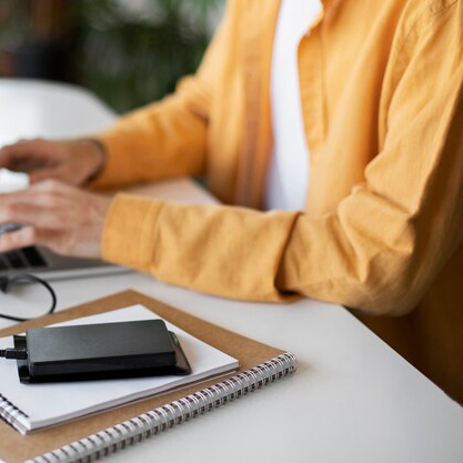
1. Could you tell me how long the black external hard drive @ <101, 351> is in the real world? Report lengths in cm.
12.3
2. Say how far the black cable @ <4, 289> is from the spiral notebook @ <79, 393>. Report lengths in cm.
21.1
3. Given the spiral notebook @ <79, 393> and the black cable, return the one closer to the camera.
spiral notebook
